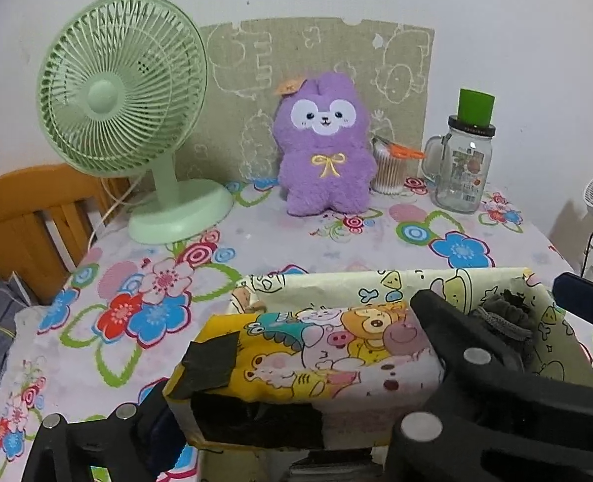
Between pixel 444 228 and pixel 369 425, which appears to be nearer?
pixel 369 425

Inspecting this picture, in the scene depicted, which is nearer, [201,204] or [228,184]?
[201,204]

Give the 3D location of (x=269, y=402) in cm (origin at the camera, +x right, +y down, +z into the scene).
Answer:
(-0.8, 3.9, 6.7)

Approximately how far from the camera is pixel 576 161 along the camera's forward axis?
47.8 centimetres

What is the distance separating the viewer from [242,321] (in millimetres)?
101

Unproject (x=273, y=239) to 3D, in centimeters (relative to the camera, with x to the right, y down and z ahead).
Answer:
(-2.8, -0.2, 37.9)

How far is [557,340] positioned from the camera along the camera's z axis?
0.394 feet

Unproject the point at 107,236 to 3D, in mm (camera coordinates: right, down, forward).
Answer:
(-304, -13, 418)

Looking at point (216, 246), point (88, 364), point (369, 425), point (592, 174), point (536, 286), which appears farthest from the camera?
point (592, 174)

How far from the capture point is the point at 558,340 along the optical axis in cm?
12.0

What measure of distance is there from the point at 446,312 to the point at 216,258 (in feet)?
1.001

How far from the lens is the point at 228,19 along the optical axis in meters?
0.380

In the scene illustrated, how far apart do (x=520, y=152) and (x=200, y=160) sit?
2.086 ft

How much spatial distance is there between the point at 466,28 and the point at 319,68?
0.274 metres

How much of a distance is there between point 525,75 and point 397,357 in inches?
24.80

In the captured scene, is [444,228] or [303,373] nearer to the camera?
[303,373]

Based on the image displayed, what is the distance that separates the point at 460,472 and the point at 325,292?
13.6 centimetres

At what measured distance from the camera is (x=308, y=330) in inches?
3.55

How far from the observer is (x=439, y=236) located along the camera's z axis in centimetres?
36.6

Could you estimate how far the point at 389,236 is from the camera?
0.370 m

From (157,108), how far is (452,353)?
319mm

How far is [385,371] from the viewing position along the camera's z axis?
0.228 feet

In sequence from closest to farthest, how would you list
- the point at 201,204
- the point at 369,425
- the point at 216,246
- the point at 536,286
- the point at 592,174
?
the point at 369,425 → the point at 536,286 → the point at 216,246 → the point at 201,204 → the point at 592,174
